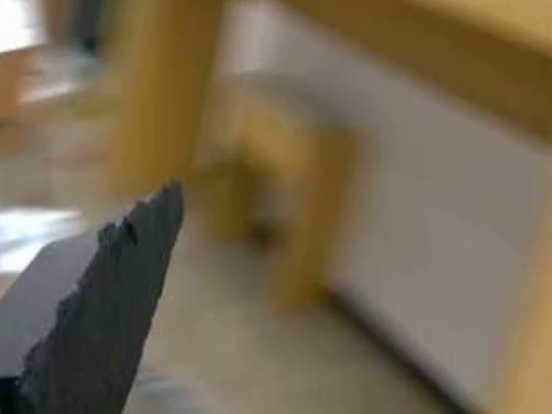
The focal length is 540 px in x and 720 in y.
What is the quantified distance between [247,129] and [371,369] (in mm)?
603

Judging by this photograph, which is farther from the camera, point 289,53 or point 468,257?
point 289,53

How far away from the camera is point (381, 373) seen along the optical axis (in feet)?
4.51

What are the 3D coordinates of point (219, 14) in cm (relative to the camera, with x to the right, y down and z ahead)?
(-17.6, -47.3, 180.6)

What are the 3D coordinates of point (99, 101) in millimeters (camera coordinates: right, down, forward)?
(-512, -238, 1701)

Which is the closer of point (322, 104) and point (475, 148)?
point (475, 148)

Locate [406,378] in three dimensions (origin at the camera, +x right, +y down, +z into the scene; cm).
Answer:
(34.4, 33.5, 136.9)

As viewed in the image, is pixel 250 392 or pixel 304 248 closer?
pixel 250 392

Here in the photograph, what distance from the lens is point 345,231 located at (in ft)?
5.02

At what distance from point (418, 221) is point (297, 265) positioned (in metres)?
0.35

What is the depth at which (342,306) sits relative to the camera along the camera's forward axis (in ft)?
5.03

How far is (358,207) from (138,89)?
0.74 metres

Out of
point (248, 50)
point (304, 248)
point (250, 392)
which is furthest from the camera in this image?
point (248, 50)

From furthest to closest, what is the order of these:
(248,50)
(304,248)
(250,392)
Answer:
(248,50)
(304,248)
(250,392)

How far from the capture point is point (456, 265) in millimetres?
1251

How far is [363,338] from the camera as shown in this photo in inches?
58.47

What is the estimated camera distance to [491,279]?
1.18 m

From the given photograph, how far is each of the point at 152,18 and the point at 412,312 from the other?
1019mm

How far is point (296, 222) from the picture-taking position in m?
1.46

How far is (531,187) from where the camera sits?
1.11 meters

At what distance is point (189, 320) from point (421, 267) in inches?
22.79

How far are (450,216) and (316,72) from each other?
55.2cm

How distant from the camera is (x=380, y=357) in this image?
1434 millimetres
